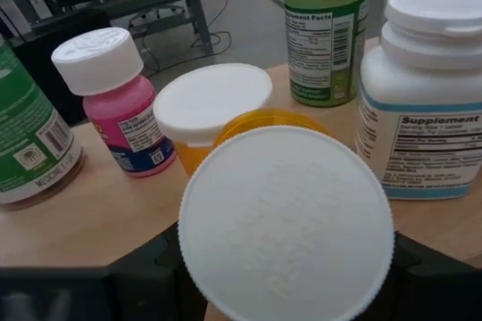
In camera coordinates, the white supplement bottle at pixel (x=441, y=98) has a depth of 9.5 centimeters.
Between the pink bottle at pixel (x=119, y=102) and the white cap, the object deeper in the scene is the pink bottle.
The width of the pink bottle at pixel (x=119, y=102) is 3.6 centimeters.
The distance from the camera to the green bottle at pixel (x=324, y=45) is 16.7 centimeters.
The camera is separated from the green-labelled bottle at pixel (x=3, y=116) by 14.5 centimeters.
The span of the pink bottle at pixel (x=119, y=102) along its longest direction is 8.1 centimeters.
